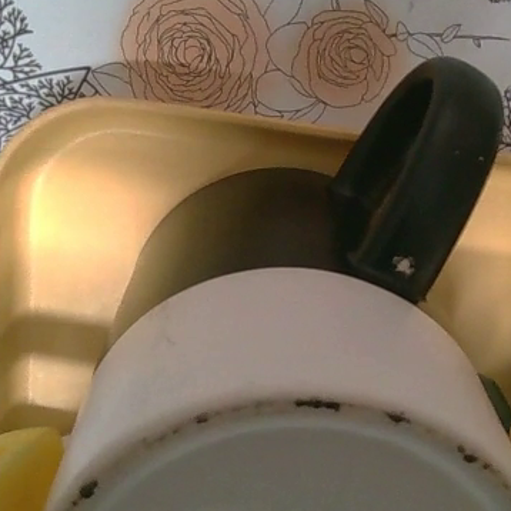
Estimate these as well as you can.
Q: If the camera had to dodge the yellow tray at [12, 267], which way should it dodge, left or right?
A: right
Q: For someone facing the lens head-on, which arm, right or left, would have to reach across their body to touch the handle at [418, 181]?
A: right
